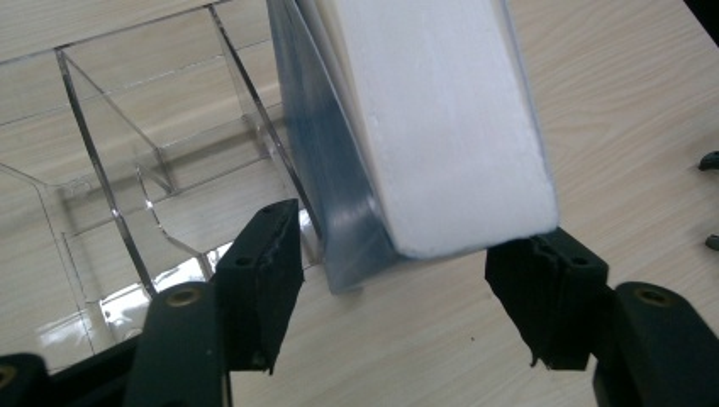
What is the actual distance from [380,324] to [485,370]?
9.2cm

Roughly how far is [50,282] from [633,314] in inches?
13.35

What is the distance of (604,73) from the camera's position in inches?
15.18

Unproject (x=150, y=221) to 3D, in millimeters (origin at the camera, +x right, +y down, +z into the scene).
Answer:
(-116, 10, 202)

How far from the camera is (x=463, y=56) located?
93mm

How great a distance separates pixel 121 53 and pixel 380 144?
18.7cm

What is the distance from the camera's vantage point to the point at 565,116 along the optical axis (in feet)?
1.197

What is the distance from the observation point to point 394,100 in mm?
90

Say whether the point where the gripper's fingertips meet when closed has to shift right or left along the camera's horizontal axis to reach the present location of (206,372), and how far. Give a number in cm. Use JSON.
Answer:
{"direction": "left", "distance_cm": 3.2}

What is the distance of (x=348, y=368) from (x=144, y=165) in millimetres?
226

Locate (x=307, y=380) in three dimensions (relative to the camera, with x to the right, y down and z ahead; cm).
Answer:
(-3.9, 13.1, 27.2)

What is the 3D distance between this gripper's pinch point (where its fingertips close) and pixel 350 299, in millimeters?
191

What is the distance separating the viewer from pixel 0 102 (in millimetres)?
192

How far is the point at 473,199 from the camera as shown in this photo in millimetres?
91

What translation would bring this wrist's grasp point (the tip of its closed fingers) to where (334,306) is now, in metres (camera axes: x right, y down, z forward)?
(-0.029, 0.073, 0.175)

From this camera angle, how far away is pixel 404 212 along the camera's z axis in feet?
0.290

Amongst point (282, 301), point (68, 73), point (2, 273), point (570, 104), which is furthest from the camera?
point (570, 104)

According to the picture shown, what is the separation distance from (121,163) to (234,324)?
0.898ft

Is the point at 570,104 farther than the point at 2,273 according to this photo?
Yes

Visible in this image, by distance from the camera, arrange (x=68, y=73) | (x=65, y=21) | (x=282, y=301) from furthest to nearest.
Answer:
(x=65, y=21) → (x=68, y=73) → (x=282, y=301)

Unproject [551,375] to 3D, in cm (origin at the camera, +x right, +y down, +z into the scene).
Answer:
(15.7, 14.0, 29.8)

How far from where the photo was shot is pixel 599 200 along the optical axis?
34.6 cm

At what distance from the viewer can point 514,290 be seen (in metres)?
0.093

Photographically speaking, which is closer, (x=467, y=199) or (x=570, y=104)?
(x=467, y=199)

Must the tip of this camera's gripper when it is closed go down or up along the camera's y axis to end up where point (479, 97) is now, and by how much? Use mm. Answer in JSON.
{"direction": "up", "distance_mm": 34}

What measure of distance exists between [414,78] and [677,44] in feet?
1.610

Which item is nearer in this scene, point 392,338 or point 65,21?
point 392,338
